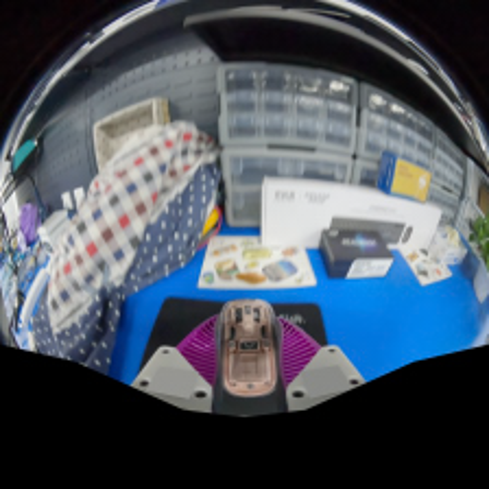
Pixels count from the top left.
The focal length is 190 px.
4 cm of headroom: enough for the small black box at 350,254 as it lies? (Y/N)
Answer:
N
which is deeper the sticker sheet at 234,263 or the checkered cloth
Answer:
sticker sheet
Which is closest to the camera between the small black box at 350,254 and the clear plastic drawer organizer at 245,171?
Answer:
small black box
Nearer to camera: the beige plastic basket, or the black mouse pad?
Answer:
black mouse pad
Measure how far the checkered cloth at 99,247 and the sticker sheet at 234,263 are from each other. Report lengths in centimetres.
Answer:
25.4
